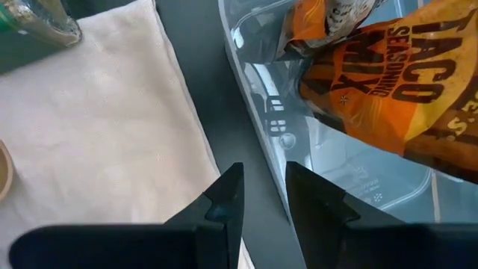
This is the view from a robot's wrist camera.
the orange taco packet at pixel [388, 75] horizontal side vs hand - right
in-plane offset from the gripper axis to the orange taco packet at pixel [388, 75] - 54 millimetres to the right and 43 millimetres up
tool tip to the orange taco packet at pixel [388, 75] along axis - 9 millimetres
